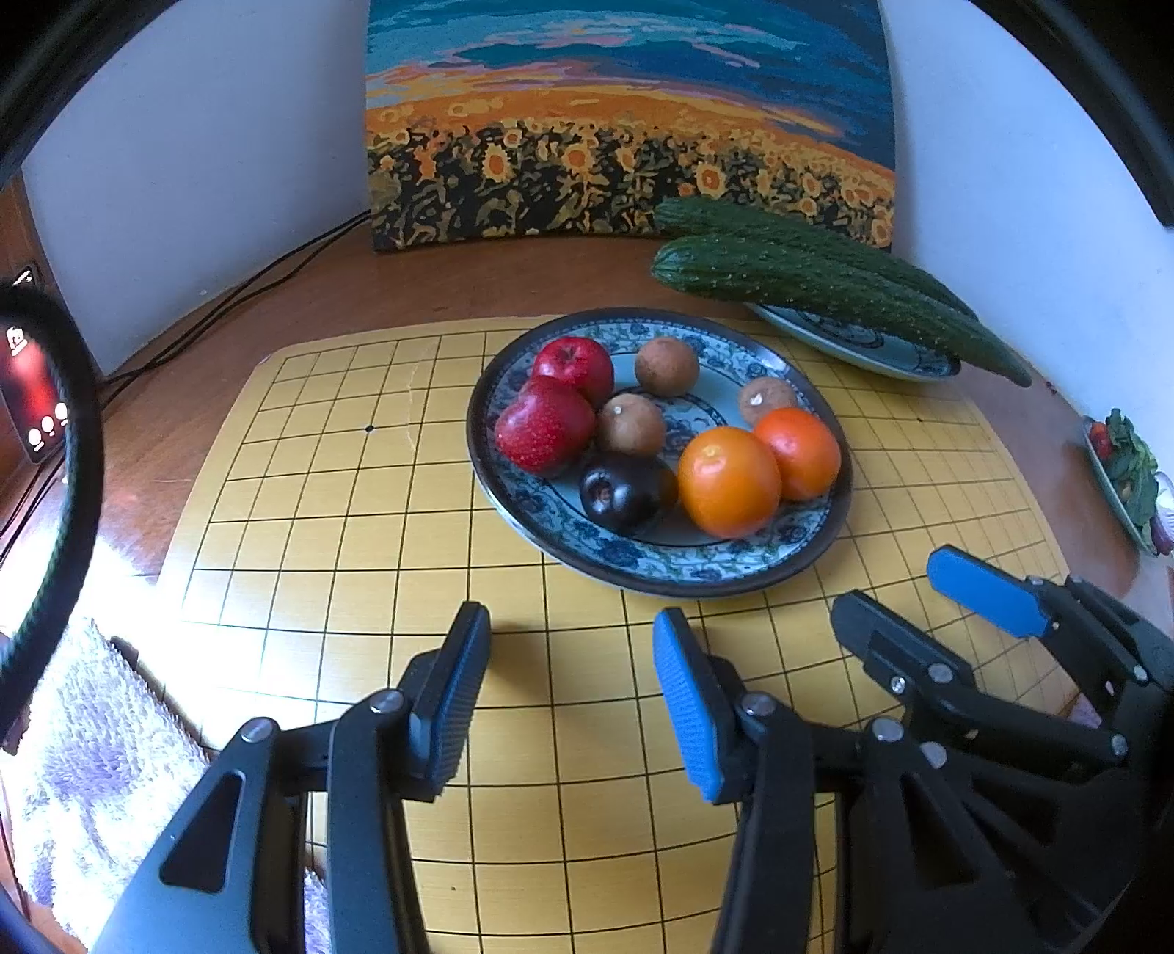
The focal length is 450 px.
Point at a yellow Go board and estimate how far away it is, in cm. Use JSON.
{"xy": [351, 556], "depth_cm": 14.0}
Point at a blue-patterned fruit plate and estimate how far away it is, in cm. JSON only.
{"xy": [558, 514], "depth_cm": 14.4}
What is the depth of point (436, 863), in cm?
8.5
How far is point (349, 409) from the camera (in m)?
0.18
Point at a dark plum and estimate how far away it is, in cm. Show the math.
Pixel: (618, 492)
Edges: (578, 487), (673, 501)
Size in pixels = sqrt((673 - 578)^2 + (501 - 487)^2) = 96 px
Physical size: about 2.8 cm
Distance = focal length * physical size / size in pixels = 450 * 2.8 / 96 = 13.1 cm
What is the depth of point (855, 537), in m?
0.15
